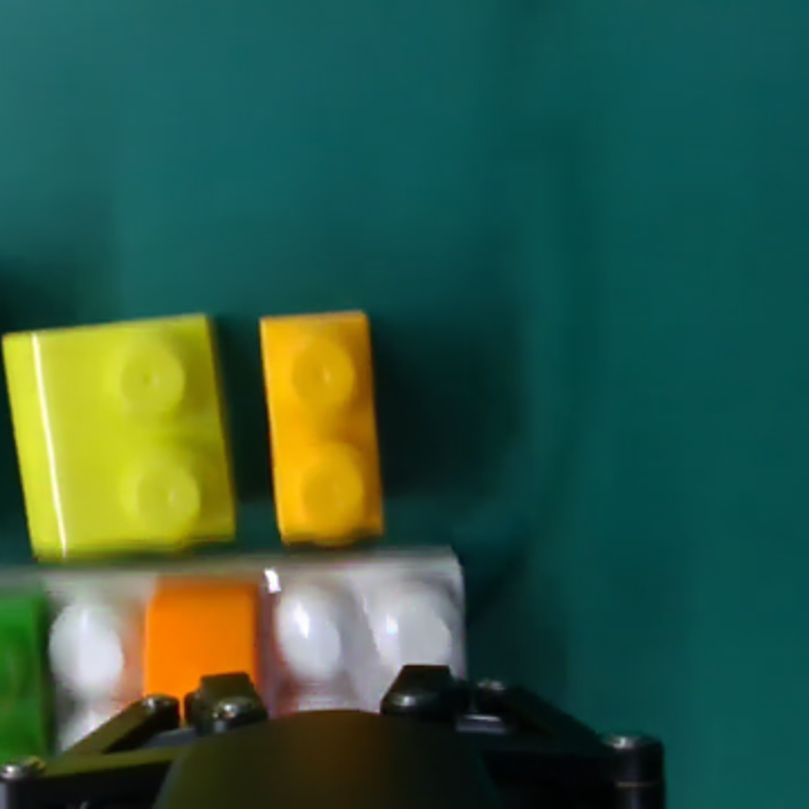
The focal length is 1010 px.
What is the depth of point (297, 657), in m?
0.30
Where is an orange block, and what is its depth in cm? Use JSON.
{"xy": [203, 614], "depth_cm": 29.5}
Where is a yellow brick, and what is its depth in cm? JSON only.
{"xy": [313, 344], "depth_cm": 27.9}
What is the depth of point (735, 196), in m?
0.34
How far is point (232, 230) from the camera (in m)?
0.33
